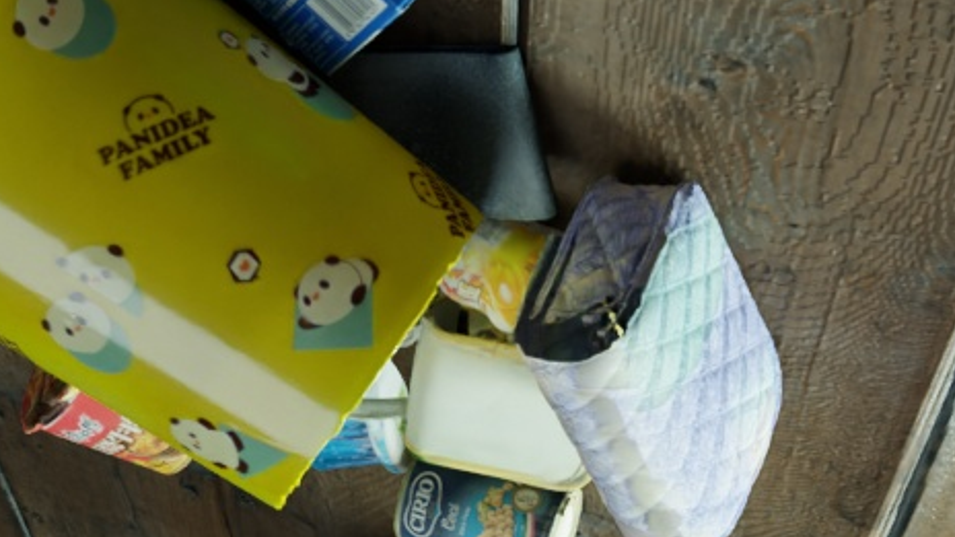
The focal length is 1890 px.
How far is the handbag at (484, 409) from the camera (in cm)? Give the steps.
Endpoints: (350, 425), (562, 425)
Physical size ≈ 12.7 cm
Size in the image = 562 − 350 = 212 px
Depth = focal length × physical size ÷ size in the image = 1890 × 12.7 ÷ 212 = 113.2 cm
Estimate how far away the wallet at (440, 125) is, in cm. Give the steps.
Endpoints: (332, 83), (528, 83)
Physical size ≈ 10.3 cm
Size in the image = 528 − 332 = 196 px
Depth = focal length × physical size ÷ size in the image = 1890 × 10.3 ÷ 196 = 99.3 cm
